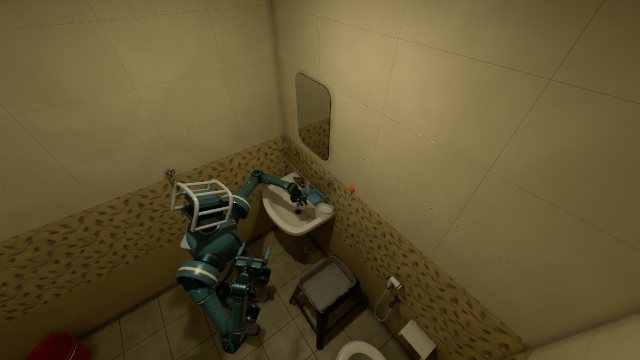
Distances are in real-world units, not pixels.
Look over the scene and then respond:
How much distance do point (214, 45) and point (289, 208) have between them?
4.259ft

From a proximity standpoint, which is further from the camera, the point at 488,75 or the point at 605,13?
the point at 488,75

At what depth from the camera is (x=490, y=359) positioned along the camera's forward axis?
3.763ft

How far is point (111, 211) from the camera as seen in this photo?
1.509 meters

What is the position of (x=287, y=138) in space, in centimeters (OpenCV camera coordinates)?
(-28.0, -35.7, 202.2)

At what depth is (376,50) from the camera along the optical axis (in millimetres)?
941

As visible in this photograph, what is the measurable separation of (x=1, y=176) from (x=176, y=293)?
152.0 centimetres

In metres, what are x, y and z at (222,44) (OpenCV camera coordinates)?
(-0.564, -0.783, 1.359)

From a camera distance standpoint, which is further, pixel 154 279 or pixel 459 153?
pixel 154 279

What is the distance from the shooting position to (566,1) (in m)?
0.507

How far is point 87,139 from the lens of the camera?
123.1 cm

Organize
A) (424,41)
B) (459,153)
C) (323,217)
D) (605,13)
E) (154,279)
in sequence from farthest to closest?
1. (154,279)
2. (323,217)
3. (459,153)
4. (424,41)
5. (605,13)

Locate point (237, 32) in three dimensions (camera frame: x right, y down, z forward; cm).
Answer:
(-48.1, -86.0, 137.0)

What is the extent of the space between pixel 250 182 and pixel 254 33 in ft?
3.002

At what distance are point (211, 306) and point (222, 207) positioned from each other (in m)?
0.434

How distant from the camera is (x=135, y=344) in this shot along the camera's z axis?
189.5 cm

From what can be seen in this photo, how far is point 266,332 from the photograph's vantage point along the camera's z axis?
6.436 ft

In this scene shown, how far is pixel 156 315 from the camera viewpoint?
2.047m

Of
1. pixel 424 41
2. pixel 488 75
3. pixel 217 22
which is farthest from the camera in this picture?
pixel 217 22

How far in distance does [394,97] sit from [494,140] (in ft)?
1.301

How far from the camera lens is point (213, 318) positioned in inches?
40.47

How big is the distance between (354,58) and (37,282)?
7.575ft

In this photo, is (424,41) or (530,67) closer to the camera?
(530,67)
